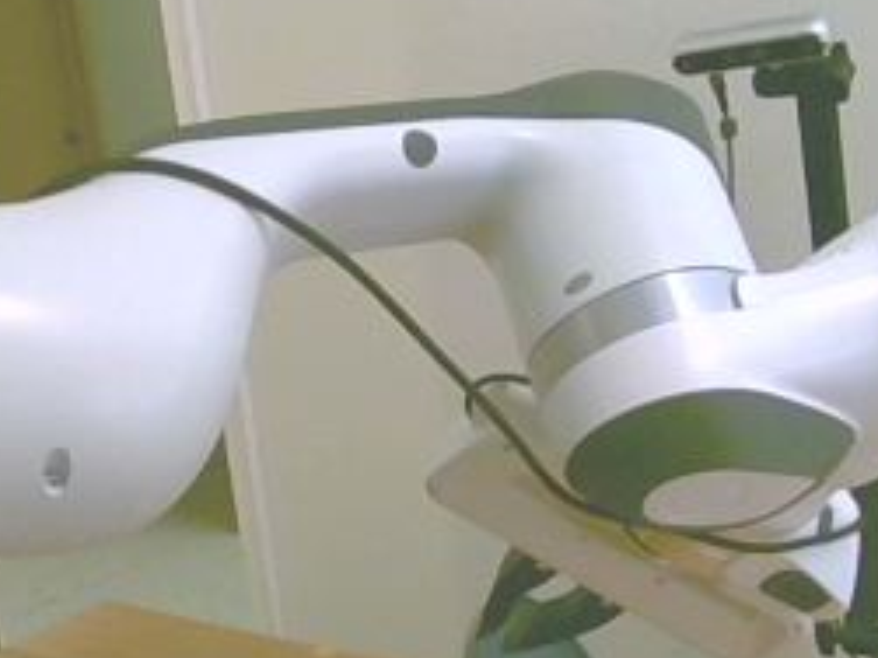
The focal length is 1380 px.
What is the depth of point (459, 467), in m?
0.650
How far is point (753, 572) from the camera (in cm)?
60.4
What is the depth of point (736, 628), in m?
0.668
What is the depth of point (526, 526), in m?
0.666
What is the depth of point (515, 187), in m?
0.520
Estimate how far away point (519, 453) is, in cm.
62.9
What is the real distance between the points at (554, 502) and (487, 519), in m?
0.037
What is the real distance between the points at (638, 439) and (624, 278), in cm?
5.9
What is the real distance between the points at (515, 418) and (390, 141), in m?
0.177
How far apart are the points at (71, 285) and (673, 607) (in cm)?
39.6
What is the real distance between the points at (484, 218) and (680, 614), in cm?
24.9
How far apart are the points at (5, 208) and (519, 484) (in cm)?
32.0
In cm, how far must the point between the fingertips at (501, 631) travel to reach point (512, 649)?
1.4
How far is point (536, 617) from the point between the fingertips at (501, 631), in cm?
3.0
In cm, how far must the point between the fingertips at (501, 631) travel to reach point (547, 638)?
3.6
